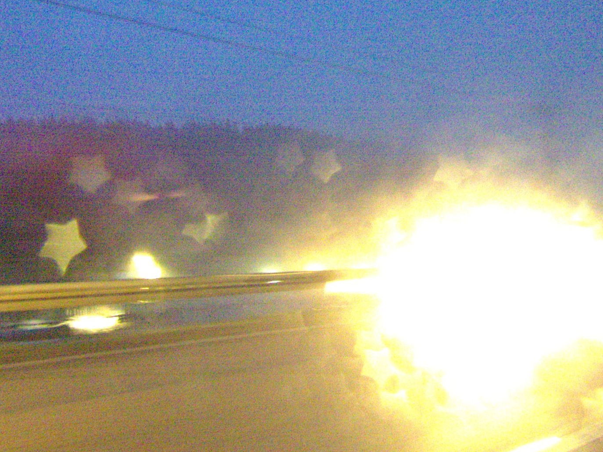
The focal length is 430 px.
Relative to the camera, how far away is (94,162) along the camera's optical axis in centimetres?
2139

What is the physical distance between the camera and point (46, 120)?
69.7ft

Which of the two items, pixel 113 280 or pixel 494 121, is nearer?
pixel 113 280

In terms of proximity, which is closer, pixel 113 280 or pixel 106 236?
pixel 113 280

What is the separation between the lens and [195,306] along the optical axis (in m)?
25.9

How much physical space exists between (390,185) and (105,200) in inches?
565

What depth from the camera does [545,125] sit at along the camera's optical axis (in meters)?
19.0

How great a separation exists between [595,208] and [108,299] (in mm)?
7103

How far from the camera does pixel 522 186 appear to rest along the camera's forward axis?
922cm

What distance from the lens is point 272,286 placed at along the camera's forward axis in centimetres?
703

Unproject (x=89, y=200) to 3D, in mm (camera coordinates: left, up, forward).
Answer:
(11009, 1263, 21630)

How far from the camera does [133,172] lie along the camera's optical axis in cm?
2181

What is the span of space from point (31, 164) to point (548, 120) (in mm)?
22961

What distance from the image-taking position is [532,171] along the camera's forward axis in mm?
19263

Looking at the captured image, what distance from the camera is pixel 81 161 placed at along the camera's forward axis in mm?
21481

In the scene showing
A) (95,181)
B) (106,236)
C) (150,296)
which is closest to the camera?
(150,296)

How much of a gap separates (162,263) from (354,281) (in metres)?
3.58

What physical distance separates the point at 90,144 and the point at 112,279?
59.3ft

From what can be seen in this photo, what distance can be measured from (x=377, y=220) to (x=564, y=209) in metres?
4.15

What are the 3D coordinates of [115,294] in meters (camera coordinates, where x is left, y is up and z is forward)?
(2.51, -0.89, 5.66)

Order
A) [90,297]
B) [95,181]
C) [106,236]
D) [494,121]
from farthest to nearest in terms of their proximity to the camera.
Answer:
1. [106,236]
2. [95,181]
3. [494,121]
4. [90,297]

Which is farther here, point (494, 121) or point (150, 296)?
point (494, 121)

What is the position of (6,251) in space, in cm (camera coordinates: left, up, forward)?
(1471, -123, 2052)
